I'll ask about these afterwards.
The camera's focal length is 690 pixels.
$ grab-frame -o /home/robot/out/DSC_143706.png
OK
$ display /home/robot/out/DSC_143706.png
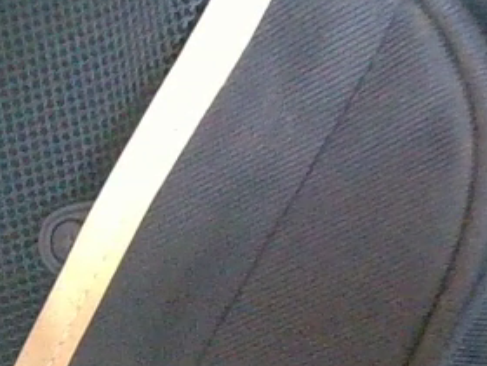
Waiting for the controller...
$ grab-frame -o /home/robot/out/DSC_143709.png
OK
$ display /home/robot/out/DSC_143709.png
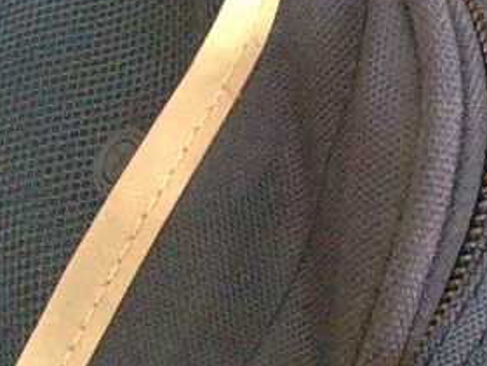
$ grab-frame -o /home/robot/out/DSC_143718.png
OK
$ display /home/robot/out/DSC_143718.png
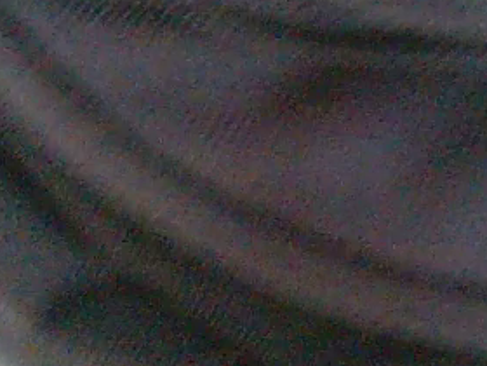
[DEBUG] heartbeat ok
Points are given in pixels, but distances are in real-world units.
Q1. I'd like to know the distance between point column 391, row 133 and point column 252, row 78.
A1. Approximately 0.7in.

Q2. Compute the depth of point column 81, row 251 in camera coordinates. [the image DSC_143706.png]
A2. Approximately 5.0in.

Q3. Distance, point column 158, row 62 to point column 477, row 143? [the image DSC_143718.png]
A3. Approximately 1.5in.

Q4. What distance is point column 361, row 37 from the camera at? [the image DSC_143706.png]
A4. Approximately 4.5in.

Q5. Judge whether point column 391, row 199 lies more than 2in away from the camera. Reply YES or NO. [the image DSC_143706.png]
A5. YES.

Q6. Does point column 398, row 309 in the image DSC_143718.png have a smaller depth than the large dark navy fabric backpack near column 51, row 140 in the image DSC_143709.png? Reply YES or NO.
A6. YES.

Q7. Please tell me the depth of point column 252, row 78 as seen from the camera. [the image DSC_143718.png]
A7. Approximately 3.1in.

